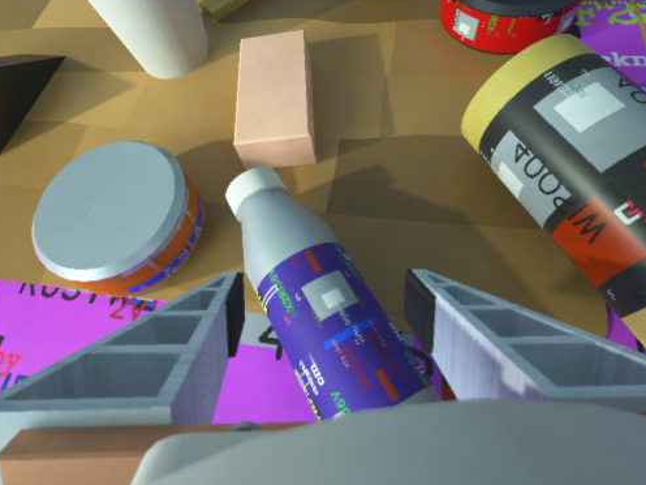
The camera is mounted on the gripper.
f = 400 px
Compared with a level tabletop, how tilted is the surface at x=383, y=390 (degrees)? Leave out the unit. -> 9
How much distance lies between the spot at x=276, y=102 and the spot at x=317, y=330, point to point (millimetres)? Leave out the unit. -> 138
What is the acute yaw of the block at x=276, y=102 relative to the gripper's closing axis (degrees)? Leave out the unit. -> 90
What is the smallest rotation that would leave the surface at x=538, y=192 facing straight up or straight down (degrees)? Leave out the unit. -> 81
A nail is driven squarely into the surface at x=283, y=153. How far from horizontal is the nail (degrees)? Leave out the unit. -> 0
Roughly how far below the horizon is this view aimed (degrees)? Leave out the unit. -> 65
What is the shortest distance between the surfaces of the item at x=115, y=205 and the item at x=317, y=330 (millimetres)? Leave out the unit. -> 20
